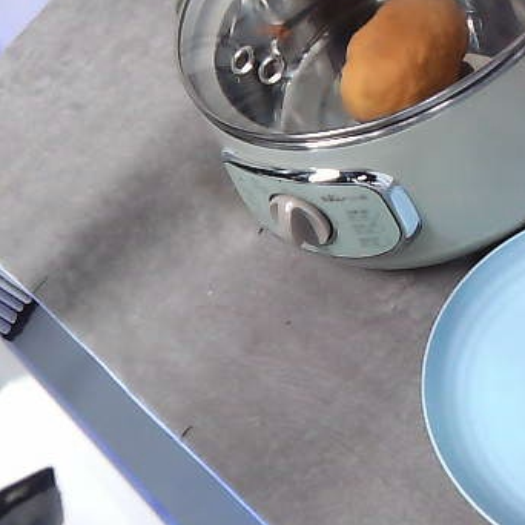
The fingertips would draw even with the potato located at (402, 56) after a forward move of 30.3 cm.
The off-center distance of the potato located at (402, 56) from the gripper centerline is 5.5 cm right.
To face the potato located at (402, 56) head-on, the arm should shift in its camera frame up.
